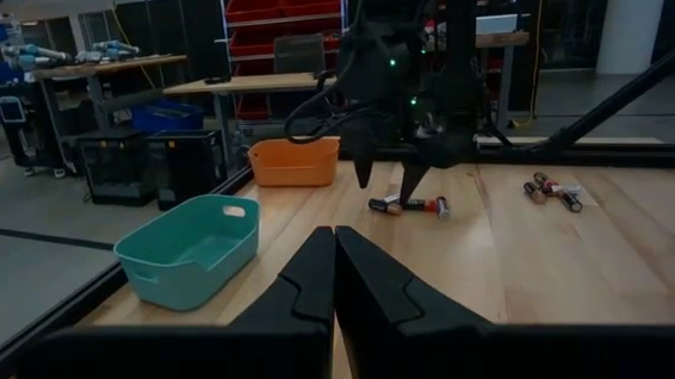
If this photo were printed on thin paper, held up to a light and viewed from the back, on which side would the black-and-copper battery at (536, 194) be: right or left?
A. right B. left
Answer: B
Suppose the image is cut down the middle and the two halves trade places. Would the black-and-copper battery at (536, 194) then sit in the left-hand half?
A. yes B. no
Answer: A
